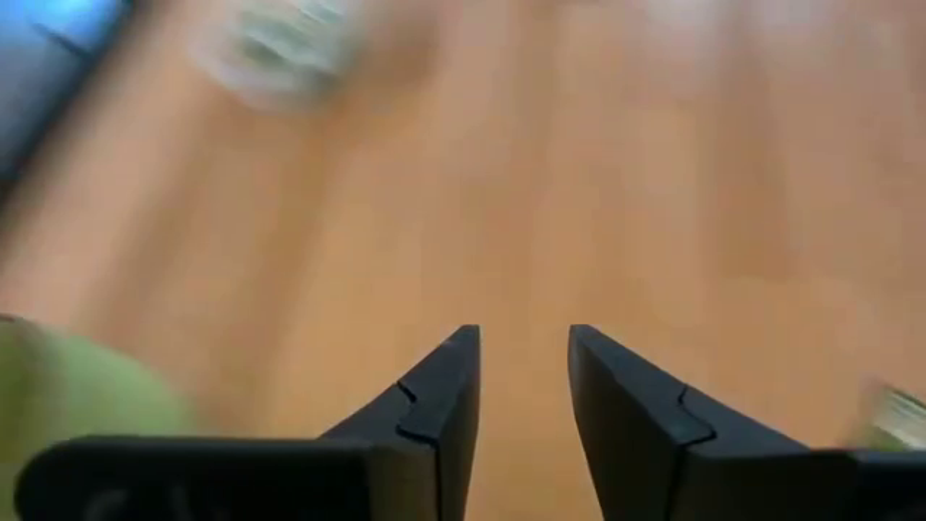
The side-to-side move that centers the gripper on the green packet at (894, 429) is 0.196 m to the right.
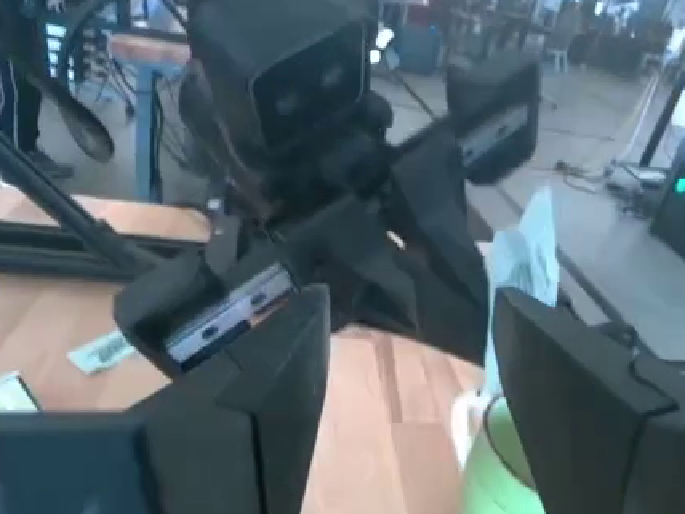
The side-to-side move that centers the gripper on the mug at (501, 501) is 0.071 m to the right.
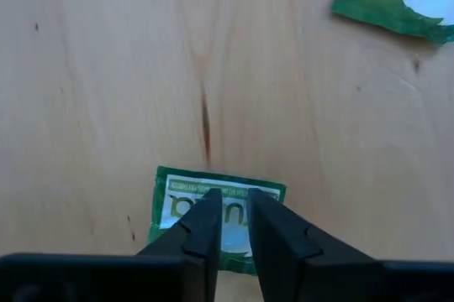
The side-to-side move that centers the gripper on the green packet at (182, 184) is 0.017 m to the left.
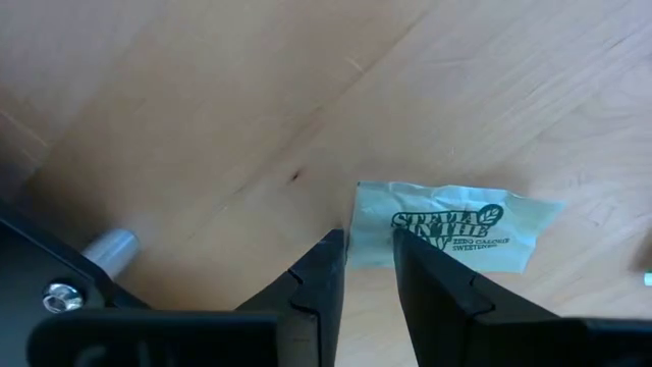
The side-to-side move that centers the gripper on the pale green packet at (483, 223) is 0.041 m to the right.
